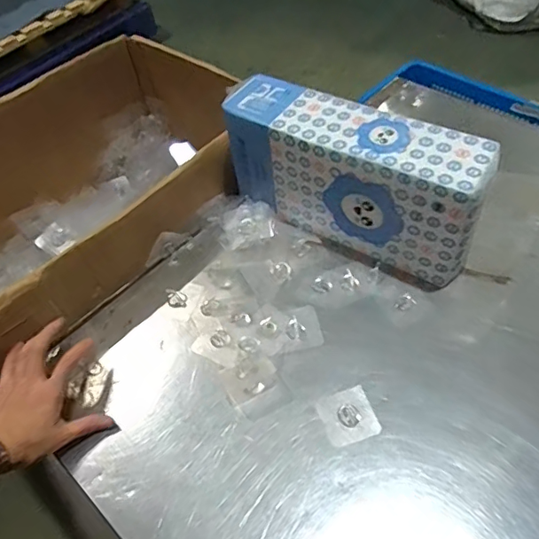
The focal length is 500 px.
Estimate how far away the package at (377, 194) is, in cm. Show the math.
Endpoints: (221, 105), (490, 182)
Physical size ≈ 35.5 cm
Size in the image = √((490 - 221)² + (182 - 105)²) = 280 px
Distance = focal length × physical size / size in the image = 500 × 35.5 / 280 = 63.4 cm
